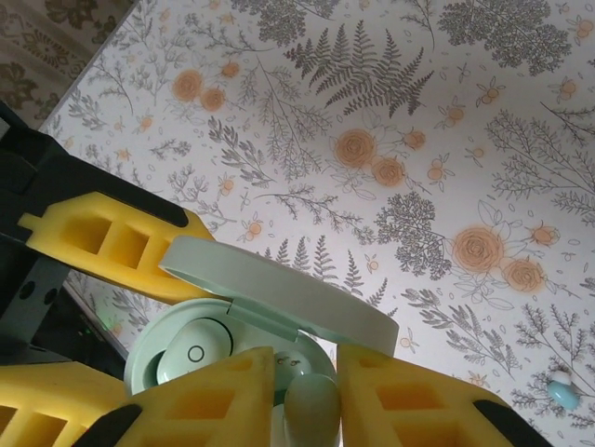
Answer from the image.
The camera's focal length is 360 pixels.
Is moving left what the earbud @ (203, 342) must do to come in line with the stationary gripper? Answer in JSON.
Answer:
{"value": false}
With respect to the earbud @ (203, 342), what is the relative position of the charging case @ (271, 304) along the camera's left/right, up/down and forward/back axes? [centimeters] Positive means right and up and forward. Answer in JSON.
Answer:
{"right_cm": 1.9, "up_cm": 1.3, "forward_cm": -1.4}
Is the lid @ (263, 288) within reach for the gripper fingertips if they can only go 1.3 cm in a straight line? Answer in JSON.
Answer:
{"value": false}
